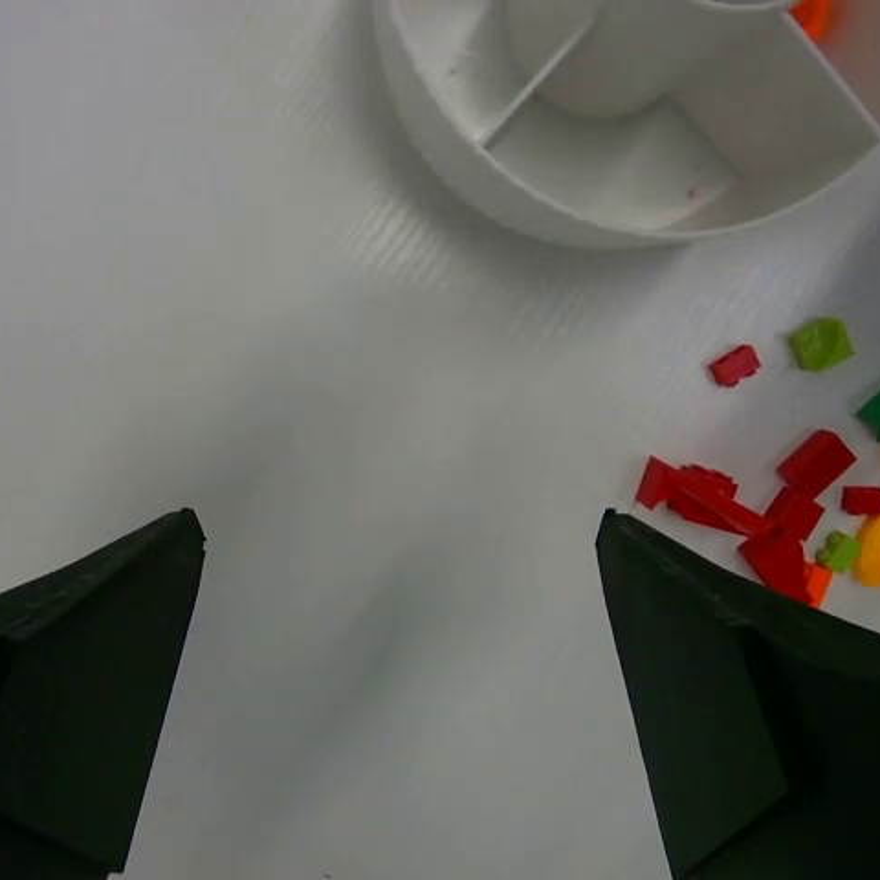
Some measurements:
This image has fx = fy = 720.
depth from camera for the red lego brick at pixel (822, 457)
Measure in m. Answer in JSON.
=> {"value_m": 0.283}
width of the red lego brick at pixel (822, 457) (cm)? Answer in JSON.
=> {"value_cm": 2.6}
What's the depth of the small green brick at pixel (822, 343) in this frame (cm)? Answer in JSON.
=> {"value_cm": 27.6}
